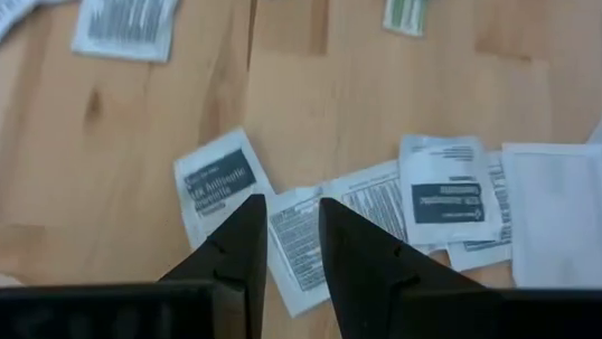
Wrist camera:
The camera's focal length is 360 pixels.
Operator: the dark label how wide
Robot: Just about 1.9 centimetres.
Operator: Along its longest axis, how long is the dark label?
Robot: Roughly 3.4 centimetres at its longest.
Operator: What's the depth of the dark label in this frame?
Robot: About 19.0 centimetres from the camera.
